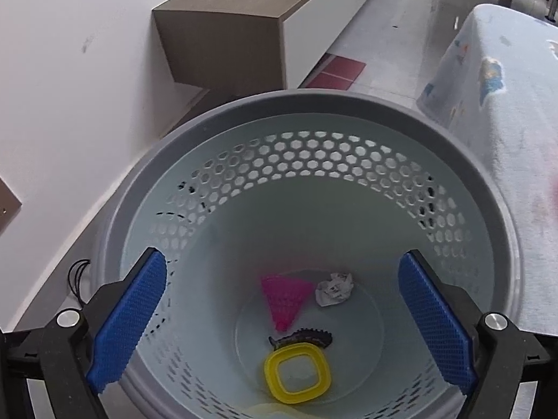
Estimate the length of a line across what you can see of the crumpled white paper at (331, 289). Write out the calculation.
Physical span ≈ 5.1 cm
Edge pixels: (314, 294), (354, 284)
Span in the image = √((354 − 314)² + (294 − 284)²) = 41 px
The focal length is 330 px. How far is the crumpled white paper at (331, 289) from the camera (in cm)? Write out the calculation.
Distance = focal length × physical span ÷ span in the image = 330 × 5.1 ÷ 41 = 41.0 cm
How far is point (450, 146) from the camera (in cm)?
21.3
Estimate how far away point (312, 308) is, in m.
0.387
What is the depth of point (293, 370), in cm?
33.5
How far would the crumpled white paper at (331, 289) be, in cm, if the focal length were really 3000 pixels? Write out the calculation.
Distance = focal length × physical span ÷ span in the image = 3000 × 5.1 ÷ 41 = 373.2 cm
